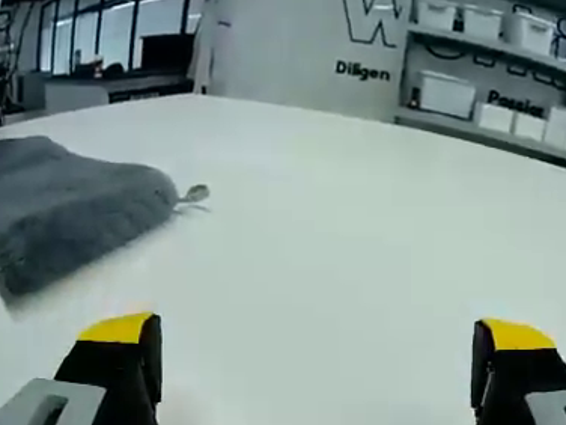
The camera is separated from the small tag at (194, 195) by 0.31 m.
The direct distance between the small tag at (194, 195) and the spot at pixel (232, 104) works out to 0.70 m.
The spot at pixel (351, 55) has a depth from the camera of 2.34 m.
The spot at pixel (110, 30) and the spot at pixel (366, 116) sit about 4.21 m from each other.
